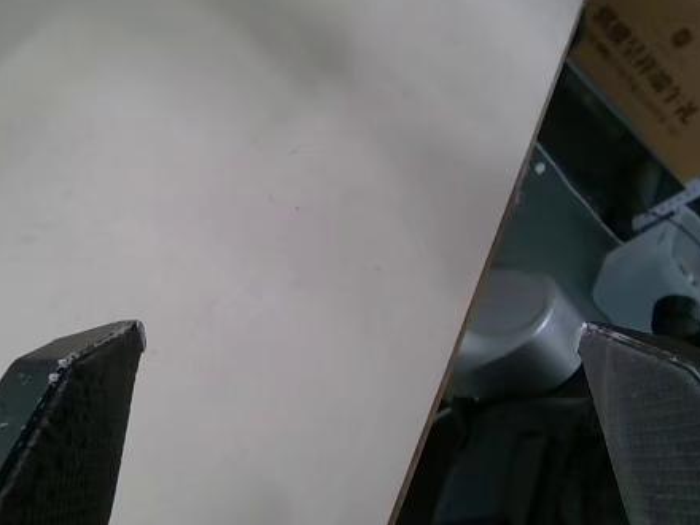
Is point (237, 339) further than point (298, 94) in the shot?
No

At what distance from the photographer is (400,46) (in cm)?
24.4

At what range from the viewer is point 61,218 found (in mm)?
132

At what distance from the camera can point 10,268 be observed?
120 mm

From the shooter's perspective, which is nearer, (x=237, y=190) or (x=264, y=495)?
(x=264, y=495)

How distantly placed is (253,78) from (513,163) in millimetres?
108

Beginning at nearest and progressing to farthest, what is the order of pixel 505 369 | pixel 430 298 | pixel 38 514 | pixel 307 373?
pixel 38 514, pixel 307 373, pixel 430 298, pixel 505 369

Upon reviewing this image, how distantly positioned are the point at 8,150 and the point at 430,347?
0.382 feet

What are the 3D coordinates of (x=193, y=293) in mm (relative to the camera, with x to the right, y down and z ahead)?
(-36, 7, 142)

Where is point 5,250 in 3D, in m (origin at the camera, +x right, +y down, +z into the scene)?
(-0.069, -0.003, 0.121)

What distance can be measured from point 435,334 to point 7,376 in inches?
5.01

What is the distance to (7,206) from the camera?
0.126 m

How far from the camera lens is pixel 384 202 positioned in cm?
19.6

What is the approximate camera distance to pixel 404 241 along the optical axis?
19.2 cm

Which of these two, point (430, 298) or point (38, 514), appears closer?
point (38, 514)

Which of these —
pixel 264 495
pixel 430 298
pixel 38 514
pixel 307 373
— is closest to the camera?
pixel 38 514

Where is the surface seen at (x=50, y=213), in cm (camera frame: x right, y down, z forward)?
(-6.5, -1.1, 13.1)

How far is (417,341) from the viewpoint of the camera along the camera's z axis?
17.5 centimetres

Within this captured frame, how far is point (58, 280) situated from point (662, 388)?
0.109 meters

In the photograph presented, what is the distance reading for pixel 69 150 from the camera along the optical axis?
0.462ft

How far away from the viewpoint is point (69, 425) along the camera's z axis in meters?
0.068

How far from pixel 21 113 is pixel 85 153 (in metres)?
0.016

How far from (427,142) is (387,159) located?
0.023 metres
